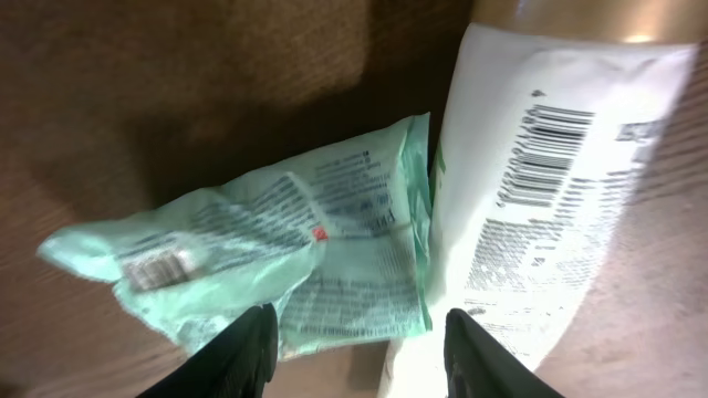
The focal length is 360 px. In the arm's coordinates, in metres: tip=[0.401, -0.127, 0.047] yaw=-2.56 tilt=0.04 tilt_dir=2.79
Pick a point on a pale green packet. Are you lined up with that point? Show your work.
Pale green packet: at (301, 238)
Going straight down, the gripper lands at: (348, 270)
Error right in the picture ~ -0.016 m
Error up in the picture ~ 0.010 m
Picture right, in the arm's axes = (cos(yaw), sin(yaw)) = (cos(-2.56), sin(-2.56)) = (-0.836, -0.549)
Picture up, in the arm's axes = (-sin(yaw), cos(yaw)) = (0.549, -0.836)
Move = error right * picture right + error up * picture up = -0.016 * (-0.836, -0.549) + 0.010 * (0.549, -0.836) = (0.019, 0.000) m
New position = tip + move = (0.401, -0.127) + (0.019, 0.000) = (0.420, -0.127) m
Distance to move = sqrt(0.019**2 + 0.000**2) = 0.019 m
Lined up (within 0.02 m)? 0.019 < 0.02, so yes
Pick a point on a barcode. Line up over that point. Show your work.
Barcode: at (551, 137)
Going straight down, the gripper lands at: (348, 270)
Error right in the picture ~ 0.045 m
Error up in the picture ~ 0.050 m
Picture right, in the arm's axes = (cos(yaw), sin(yaw)) = (cos(-2.56), sin(-2.56)) = (-0.836, -0.549)
Picture up, in the arm's axes = (-sin(yaw), cos(yaw)) = (0.549, -0.836)
Move = error right * picture right + error up * picture up = 0.045 * (-0.836, -0.549) + 0.050 * (0.549, -0.836) = (-0.010, -0.067) m
New position = tip + move = (0.401, -0.127) + (-0.010, -0.067) = (0.391, -0.194) m
Distance to move = sqrt((-0.010)**2 + (-0.067)**2) = 0.068 m
Lined up already (within 0.02 m)? 0.068 >= 0.02, so no
